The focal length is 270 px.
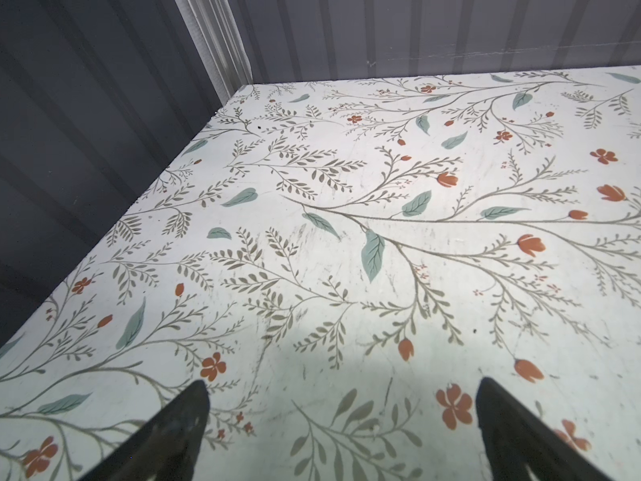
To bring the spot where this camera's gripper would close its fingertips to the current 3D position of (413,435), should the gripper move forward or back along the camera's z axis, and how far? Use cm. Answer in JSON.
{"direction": "forward", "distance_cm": 2.4}

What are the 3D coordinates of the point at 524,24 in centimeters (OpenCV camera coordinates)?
(23.3, -23.0, 29.0)

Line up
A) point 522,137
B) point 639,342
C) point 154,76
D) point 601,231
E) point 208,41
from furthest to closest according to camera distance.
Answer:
point 208,41
point 154,76
point 522,137
point 601,231
point 639,342

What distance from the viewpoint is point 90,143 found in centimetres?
27.3

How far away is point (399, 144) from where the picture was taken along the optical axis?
0.246 m

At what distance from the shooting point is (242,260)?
0.663 ft

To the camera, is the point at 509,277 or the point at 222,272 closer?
the point at 509,277

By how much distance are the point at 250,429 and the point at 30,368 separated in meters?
0.156

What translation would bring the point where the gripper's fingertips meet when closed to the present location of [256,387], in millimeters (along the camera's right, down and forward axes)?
(-40, 22, 53)

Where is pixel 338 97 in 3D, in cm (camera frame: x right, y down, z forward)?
(2.3, -16.1, 32.5)

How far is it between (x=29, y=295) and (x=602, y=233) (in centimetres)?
41.7

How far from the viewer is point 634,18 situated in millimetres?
258

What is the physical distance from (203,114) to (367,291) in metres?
0.362

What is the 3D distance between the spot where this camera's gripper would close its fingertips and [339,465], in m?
0.048

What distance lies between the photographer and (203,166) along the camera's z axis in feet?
0.944

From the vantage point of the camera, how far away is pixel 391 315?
0.153 metres

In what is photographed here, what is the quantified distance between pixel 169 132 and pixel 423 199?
1.039ft

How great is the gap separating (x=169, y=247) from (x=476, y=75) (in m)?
0.356

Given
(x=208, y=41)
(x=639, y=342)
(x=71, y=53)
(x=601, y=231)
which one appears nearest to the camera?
(x=639, y=342)

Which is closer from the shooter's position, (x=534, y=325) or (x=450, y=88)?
(x=534, y=325)

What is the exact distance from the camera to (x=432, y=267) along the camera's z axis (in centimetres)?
16.5

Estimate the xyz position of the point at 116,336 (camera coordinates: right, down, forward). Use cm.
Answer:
(-13.1, 5.8, 18.5)

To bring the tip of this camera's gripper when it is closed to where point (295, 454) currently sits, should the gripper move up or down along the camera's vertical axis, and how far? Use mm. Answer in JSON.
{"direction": "down", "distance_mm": 41}

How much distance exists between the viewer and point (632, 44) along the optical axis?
271mm

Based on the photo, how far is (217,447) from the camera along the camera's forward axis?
0.439 feet

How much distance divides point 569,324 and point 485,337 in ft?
0.140

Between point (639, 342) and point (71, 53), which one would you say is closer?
point (639, 342)
